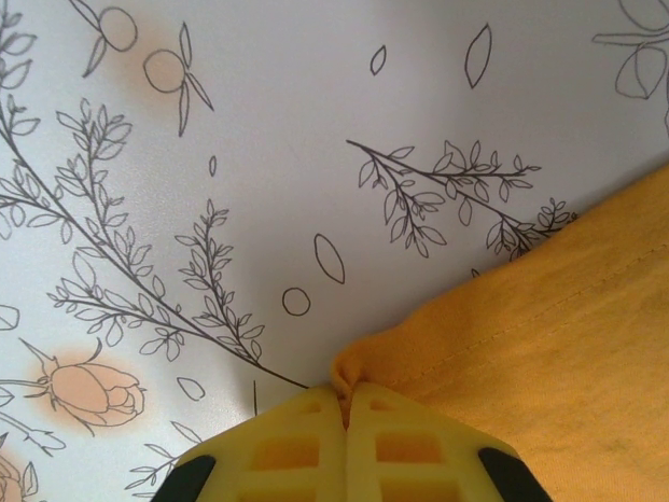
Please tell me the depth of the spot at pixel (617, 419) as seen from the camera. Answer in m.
I'd estimate 0.098 metres.
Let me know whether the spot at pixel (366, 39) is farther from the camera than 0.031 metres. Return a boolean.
true
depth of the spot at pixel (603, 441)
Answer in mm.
100 millimetres, roughly.
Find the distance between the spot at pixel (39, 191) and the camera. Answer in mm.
Approximately 75 millimetres.
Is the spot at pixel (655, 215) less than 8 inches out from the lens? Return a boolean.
true
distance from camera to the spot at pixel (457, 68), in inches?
The depth is 2.9 inches.
